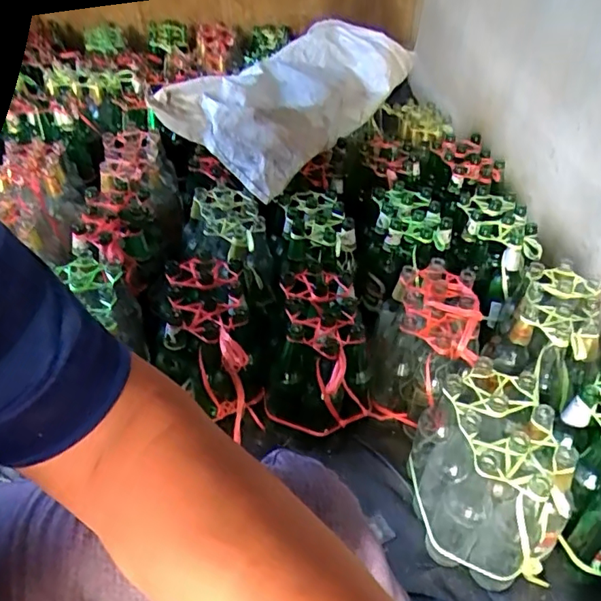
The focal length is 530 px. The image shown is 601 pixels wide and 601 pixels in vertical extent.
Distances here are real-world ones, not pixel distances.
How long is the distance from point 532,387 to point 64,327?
28.44 inches

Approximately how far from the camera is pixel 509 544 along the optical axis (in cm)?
75.5

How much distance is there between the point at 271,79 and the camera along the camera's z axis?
1306 mm

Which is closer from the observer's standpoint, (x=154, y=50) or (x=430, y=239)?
(x=430, y=239)

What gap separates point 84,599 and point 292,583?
0.170 m

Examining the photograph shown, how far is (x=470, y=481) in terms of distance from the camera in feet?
2.559

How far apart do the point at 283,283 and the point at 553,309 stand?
1.611 ft

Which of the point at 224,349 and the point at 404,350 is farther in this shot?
the point at 404,350

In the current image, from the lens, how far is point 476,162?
1306mm

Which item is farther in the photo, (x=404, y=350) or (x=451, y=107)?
(x=451, y=107)

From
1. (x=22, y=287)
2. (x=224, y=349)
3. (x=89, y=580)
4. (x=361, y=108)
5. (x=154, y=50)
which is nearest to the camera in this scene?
(x=22, y=287)

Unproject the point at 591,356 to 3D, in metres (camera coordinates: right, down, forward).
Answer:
(0.512, 0.099, 0.943)

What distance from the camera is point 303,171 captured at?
1268mm

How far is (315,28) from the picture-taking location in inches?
53.71

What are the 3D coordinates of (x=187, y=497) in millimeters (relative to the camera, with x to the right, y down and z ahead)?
(-63, 110, 299)

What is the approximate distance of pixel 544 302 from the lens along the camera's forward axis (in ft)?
3.281

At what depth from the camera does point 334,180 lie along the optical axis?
49.22 inches

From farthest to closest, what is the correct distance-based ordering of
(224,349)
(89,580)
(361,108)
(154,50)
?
(154,50) > (361,108) > (224,349) > (89,580)

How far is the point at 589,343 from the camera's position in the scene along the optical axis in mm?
935

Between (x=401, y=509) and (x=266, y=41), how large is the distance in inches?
62.87

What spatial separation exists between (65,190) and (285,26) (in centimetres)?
98.2

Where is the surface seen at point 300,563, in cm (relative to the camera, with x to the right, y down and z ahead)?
(0.0, 13.6, 27.6)
